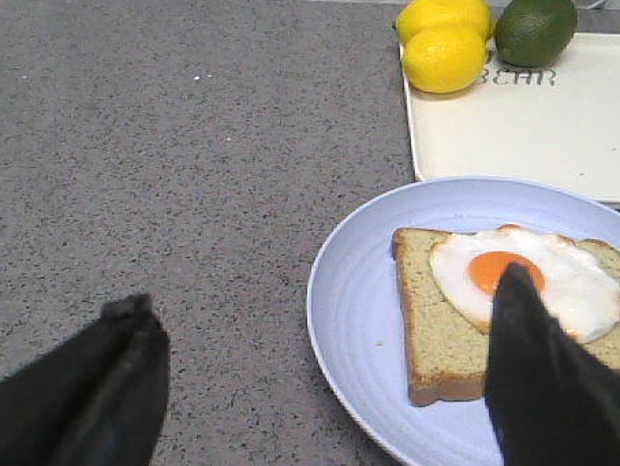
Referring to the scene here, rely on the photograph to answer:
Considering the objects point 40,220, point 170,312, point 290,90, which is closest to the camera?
point 170,312

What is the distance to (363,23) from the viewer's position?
0.691 metres

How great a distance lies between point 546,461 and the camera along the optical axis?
92 millimetres

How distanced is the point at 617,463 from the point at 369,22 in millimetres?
667

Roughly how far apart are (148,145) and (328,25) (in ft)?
0.870

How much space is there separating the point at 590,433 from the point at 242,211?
1.282 ft

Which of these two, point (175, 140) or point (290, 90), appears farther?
point (290, 90)

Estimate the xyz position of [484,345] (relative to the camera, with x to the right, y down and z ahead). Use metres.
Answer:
(0.089, 0.057, 0.342)

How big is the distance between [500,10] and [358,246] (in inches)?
17.40

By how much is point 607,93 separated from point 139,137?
402 mm

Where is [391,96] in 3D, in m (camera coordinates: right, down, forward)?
(0.071, -0.120, 0.578)

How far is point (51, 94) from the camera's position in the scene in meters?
0.578

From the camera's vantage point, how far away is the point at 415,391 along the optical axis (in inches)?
13.08

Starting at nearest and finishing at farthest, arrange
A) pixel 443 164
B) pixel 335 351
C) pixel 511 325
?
1. pixel 511 325
2. pixel 335 351
3. pixel 443 164

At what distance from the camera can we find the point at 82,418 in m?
0.083

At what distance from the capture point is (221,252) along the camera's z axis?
43.2cm

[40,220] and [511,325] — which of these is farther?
[40,220]

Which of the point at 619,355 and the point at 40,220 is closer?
the point at 619,355

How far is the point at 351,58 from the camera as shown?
24.92 inches

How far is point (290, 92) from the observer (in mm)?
584

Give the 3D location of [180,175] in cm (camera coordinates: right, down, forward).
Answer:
(-9.4, -4.2, 49.2)

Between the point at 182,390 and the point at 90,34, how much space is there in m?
0.440

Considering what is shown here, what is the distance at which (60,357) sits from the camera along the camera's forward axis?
0.285ft
